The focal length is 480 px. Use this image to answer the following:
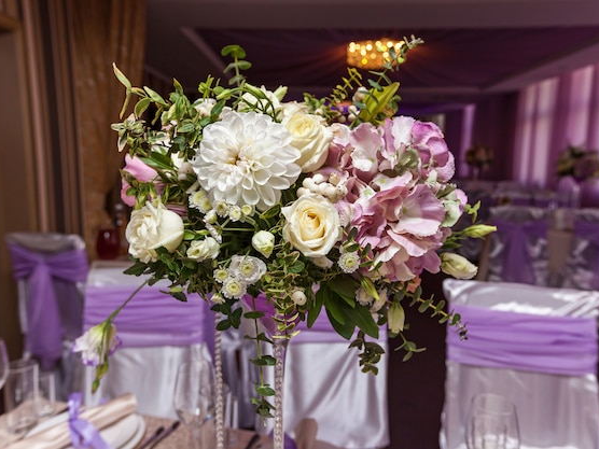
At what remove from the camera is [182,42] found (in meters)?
5.32

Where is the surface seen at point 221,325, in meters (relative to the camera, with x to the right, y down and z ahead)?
(-0.11, 0.14, 0.66)

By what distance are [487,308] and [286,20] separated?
3.82 metres

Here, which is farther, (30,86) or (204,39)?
(204,39)

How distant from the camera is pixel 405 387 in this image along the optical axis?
2997mm

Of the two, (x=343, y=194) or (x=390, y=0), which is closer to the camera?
(x=343, y=194)

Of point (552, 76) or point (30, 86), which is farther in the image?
point (552, 76)

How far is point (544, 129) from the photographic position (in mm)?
8429

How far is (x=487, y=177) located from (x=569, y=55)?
459cm

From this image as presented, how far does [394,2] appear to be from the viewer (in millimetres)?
3891

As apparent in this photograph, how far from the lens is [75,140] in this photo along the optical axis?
11.3 ft

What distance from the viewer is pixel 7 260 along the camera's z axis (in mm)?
3032

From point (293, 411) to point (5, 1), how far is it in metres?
2.75

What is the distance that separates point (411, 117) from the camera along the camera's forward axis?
63 centimetres

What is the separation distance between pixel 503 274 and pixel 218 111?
404 centimetres

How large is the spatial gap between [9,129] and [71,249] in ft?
3.79

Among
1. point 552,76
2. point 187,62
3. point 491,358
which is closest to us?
point 491,358

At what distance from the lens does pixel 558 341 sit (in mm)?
1310

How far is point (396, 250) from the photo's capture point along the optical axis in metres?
0.58

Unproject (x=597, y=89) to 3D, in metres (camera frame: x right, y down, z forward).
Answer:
(4.31, -1.95, 6.86)

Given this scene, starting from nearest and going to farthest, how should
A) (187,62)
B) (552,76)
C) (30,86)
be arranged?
(30,86) → (187,62) → (552,76)

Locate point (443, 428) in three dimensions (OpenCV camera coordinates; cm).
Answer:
(45, 63, 149)

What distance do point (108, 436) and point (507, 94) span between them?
10389 mm
